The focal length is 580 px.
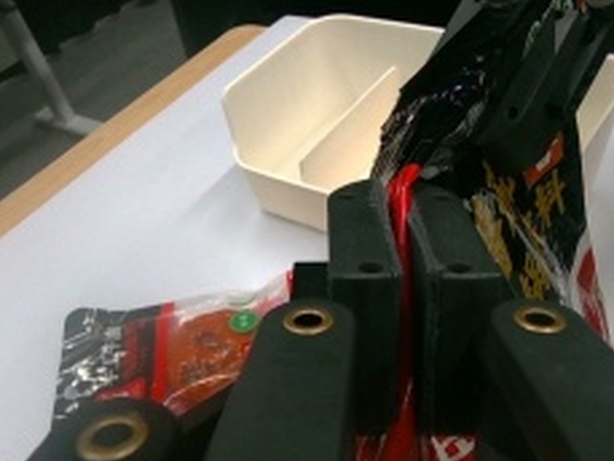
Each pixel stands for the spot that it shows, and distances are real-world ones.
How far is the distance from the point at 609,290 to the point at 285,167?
0.248m

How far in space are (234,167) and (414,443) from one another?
1.357ft

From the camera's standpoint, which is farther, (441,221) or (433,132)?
(433,132)

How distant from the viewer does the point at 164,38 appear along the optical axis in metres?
2.393

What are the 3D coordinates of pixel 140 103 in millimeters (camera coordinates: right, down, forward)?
(-172, -133, 632)

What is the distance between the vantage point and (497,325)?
73mm

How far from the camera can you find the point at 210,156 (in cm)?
51.1

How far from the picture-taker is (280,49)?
0.435 metres

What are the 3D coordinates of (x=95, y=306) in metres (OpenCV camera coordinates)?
(-0.142, 0.052, 0.403)

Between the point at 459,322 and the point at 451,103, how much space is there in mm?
74

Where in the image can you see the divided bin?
(347, 103)

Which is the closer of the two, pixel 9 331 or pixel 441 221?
pixel 441 221

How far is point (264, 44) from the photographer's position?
66.1 cm

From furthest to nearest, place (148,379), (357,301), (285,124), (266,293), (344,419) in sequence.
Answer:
(285,124)
(266,293)
(148,379)
(357,301)
(344,419)

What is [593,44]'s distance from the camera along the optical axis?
146mm

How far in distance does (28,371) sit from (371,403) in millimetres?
347

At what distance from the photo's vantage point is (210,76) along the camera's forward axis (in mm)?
623

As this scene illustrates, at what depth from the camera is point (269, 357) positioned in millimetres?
70
